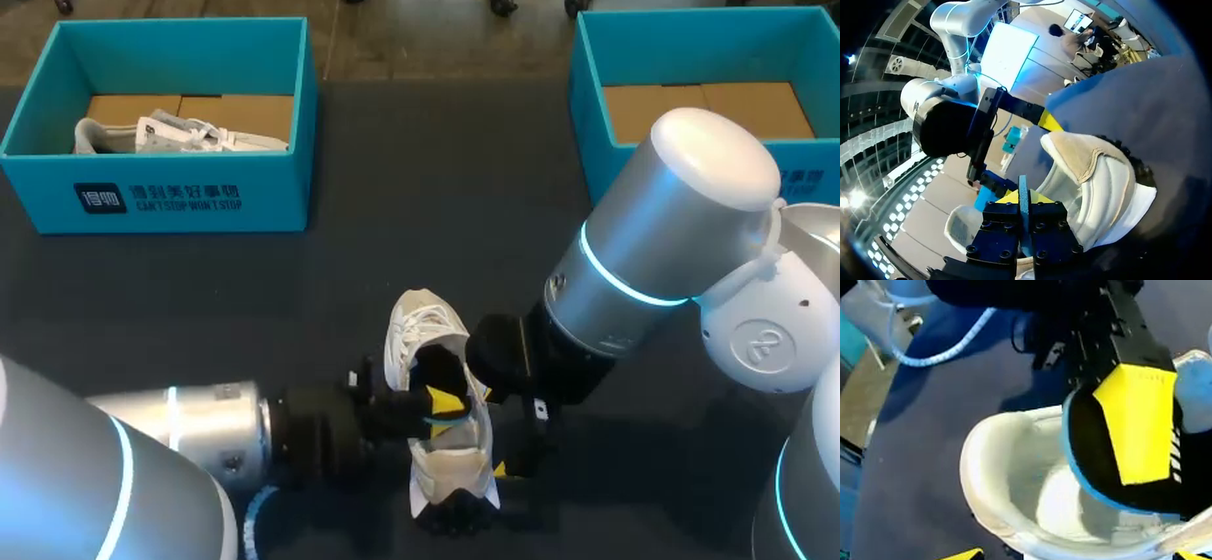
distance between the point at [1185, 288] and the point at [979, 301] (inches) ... 12.9
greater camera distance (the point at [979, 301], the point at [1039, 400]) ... point at [1039, 400]
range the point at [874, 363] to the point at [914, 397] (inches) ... 77.4
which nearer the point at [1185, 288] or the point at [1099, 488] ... point at [1099, 488]
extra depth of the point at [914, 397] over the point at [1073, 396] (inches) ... 8.4
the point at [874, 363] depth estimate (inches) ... 73.0
